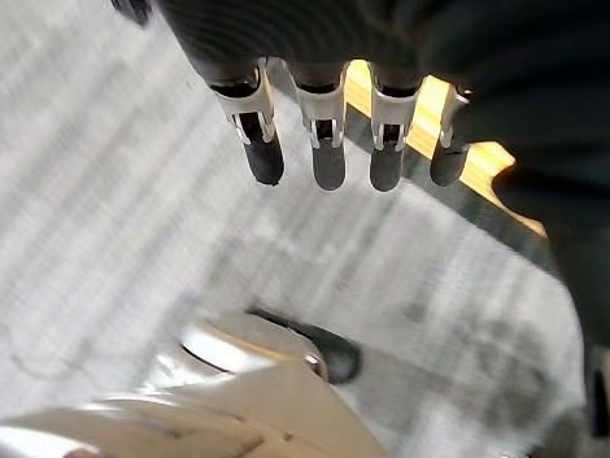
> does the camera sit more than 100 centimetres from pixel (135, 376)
No
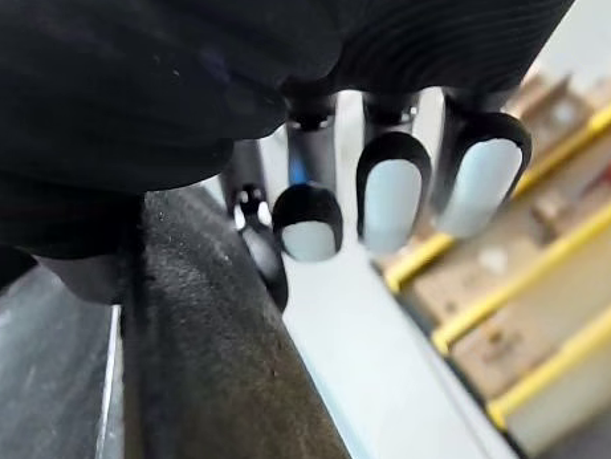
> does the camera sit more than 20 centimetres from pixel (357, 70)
No
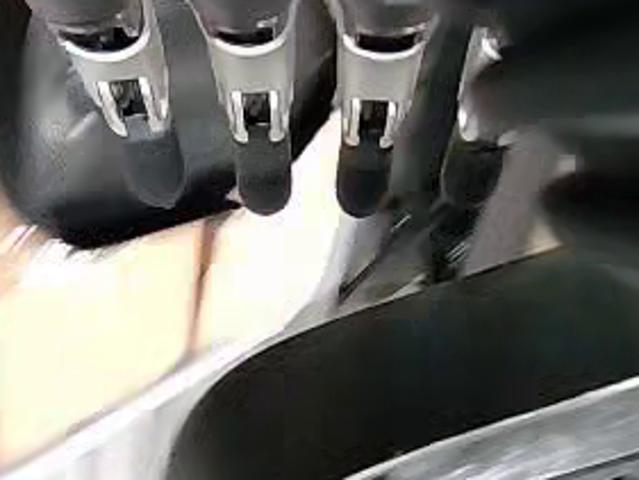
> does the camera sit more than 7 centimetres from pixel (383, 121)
Yes
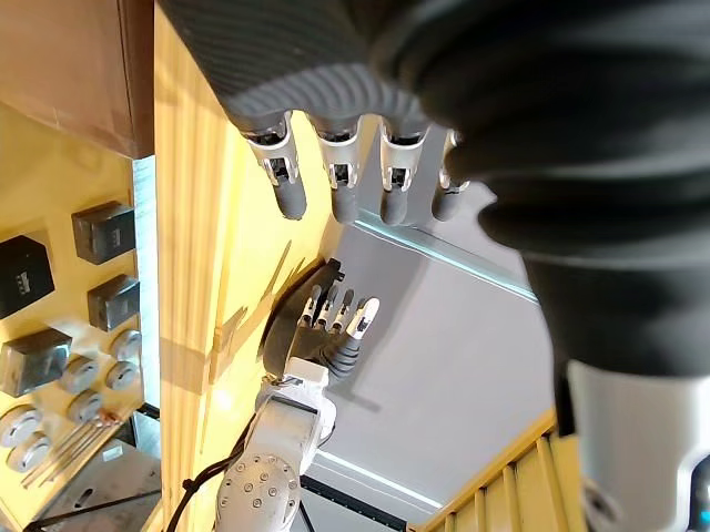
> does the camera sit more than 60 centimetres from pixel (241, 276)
No
